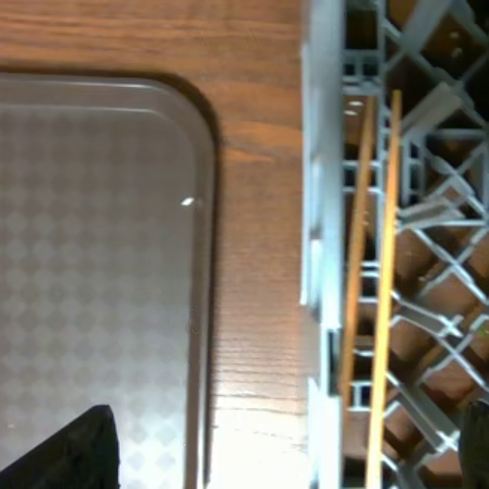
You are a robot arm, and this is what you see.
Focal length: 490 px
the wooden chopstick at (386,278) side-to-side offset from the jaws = 5.6 cm right
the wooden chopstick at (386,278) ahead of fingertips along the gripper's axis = 18.6 cm
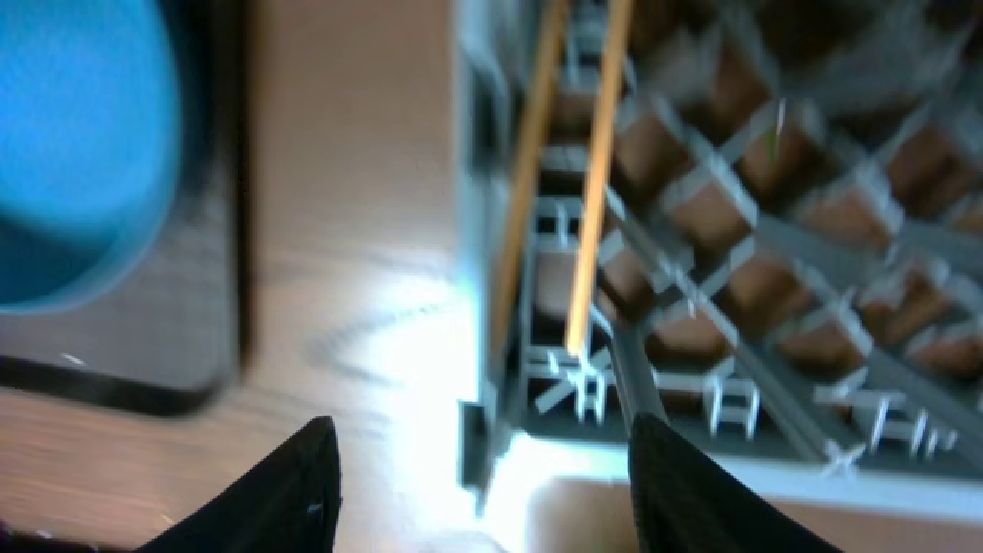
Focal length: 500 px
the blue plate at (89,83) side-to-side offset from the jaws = 19.7 cm left
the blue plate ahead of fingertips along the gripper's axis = 18.8 cm
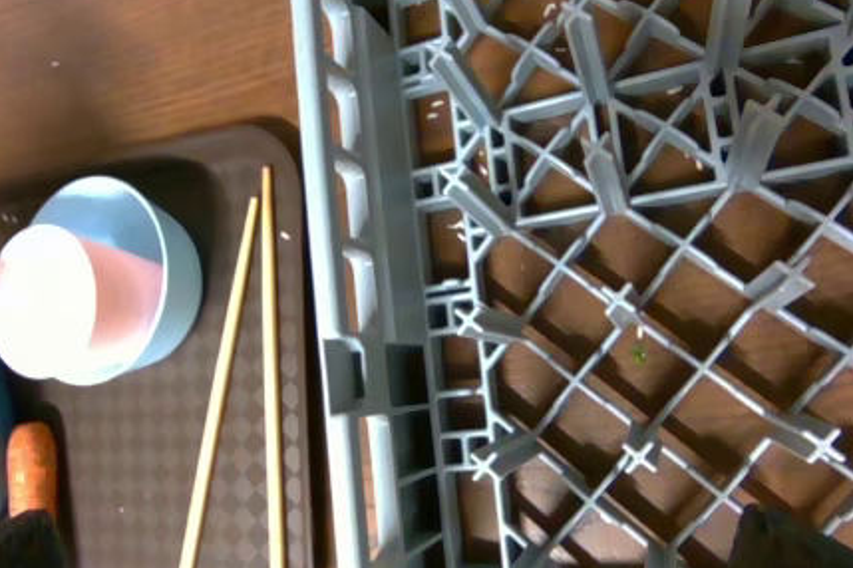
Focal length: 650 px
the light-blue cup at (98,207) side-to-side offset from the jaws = 18.3 cm left
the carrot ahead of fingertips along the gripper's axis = 26.9 cm
